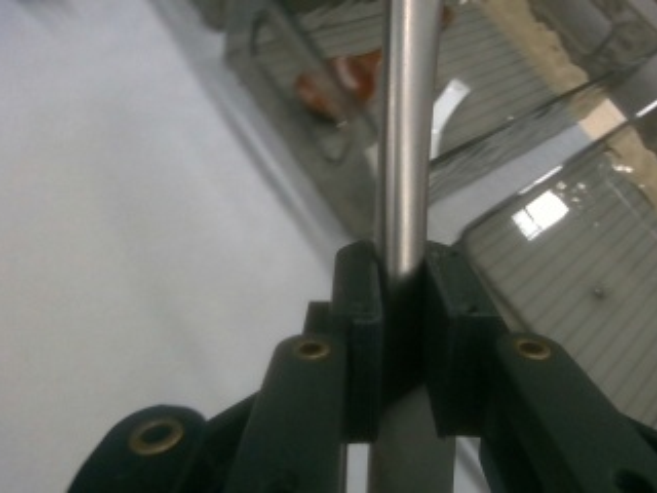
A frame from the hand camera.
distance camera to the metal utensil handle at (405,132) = 3.5 in
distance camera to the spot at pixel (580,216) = 12.0 in
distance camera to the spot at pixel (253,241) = 9.3 in
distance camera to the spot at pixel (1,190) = 8.4 in
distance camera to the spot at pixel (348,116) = 7.8 in
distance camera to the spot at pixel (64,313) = 7.8 in
